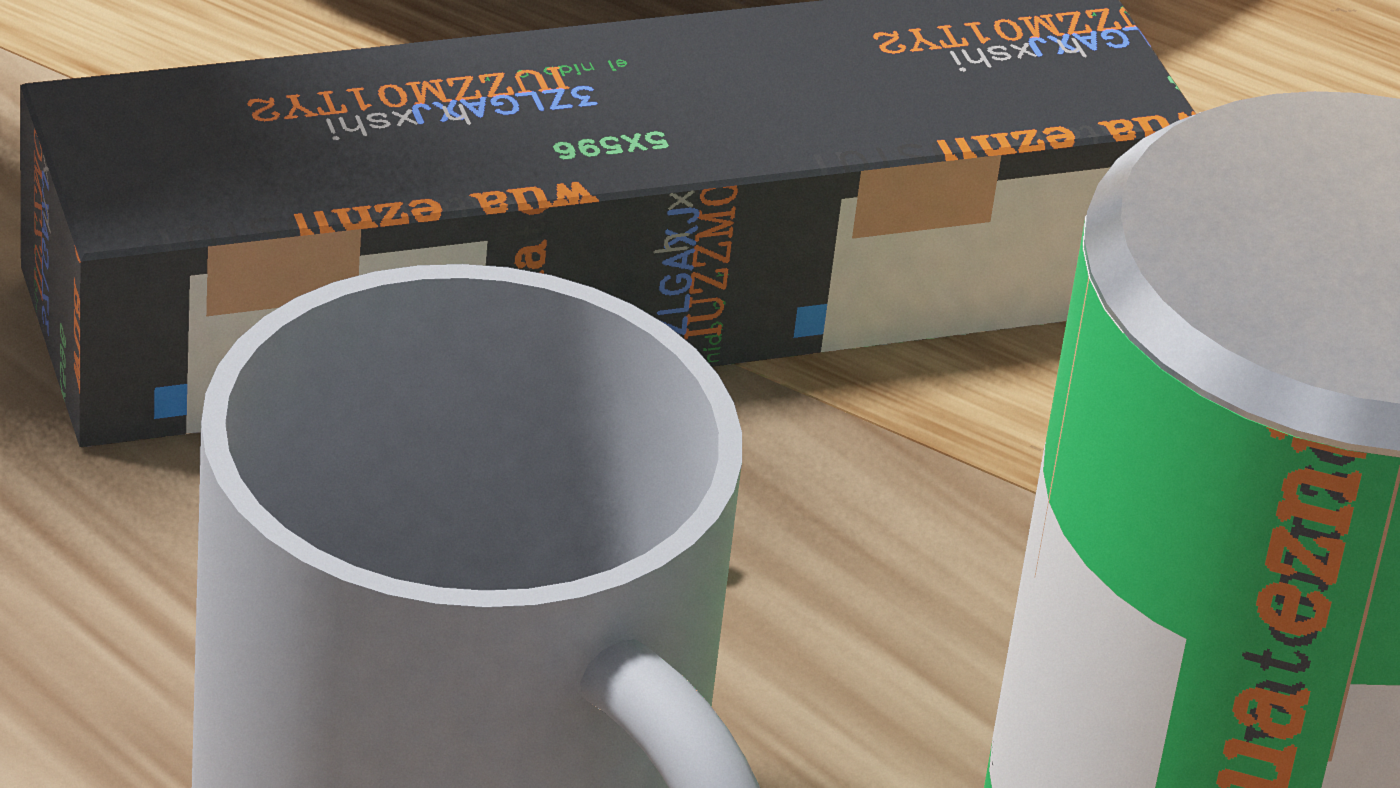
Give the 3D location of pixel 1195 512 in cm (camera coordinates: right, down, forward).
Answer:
(6.1, 1.5, 55.3)

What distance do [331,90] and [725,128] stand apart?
0.06 m

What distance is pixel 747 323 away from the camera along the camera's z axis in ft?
2.31

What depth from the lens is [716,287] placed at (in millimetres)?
698

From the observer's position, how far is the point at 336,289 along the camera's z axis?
0.59 m

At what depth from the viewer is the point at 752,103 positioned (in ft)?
2.31

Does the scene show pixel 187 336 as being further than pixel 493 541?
Yes

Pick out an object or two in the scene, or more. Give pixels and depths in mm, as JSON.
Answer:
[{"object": "box", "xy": [589, 179], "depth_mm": 683}]

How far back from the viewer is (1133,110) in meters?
0.71

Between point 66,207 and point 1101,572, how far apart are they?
181 millimetres

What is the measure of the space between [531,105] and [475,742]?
0.16m

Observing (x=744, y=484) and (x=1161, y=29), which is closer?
(x=744, y=484)

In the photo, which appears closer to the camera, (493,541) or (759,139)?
(493,541)

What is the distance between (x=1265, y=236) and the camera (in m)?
0.56

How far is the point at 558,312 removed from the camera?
597mm

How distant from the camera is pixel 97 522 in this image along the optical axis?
2.188ft

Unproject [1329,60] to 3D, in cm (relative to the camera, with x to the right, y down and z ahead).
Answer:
(11.2, -5.9, 79.4)

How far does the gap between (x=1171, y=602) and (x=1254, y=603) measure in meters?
0.01
